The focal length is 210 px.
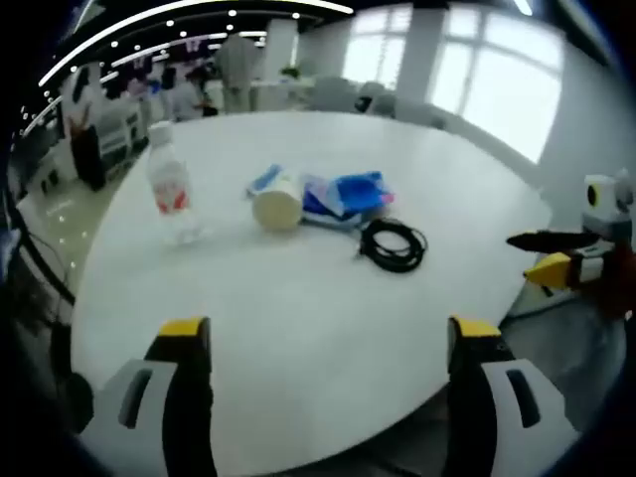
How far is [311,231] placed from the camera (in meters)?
0.327

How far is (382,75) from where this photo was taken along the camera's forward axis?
2784mm

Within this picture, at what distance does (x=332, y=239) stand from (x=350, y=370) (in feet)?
0.620

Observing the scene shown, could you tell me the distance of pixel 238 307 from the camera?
0.215 metres

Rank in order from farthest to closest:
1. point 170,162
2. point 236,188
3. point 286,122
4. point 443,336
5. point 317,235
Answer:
point 286,122
point 236,188
point 317,235
point 443,336
point 170,162

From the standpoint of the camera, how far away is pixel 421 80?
7.221 ft

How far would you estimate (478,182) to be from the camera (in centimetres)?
68.9

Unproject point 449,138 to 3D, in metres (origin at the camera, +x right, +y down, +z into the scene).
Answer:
(0.986, -0.758, 1.344)

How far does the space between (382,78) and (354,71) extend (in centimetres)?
91.0

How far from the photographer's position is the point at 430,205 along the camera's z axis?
453 millimetres

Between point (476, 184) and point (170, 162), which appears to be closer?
point (170, 162)

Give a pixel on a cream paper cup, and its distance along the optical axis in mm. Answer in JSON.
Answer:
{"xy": [278, 207], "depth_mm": 282}

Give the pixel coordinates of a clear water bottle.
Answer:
(171, 194)

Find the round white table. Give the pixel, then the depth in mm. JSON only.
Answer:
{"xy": [298, 328], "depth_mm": 211}

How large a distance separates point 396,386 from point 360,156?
0.576m

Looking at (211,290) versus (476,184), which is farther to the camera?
(476,184)

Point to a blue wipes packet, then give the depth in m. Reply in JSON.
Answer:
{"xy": [346, 194], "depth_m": 0.346}

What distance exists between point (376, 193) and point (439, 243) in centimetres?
15.4

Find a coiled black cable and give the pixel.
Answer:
[393, 244]

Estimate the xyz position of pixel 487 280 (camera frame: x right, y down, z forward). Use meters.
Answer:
(0.300, 0.087, 0.300)

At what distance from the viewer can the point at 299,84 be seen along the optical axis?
2.637m

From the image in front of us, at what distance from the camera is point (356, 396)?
16.2 cm
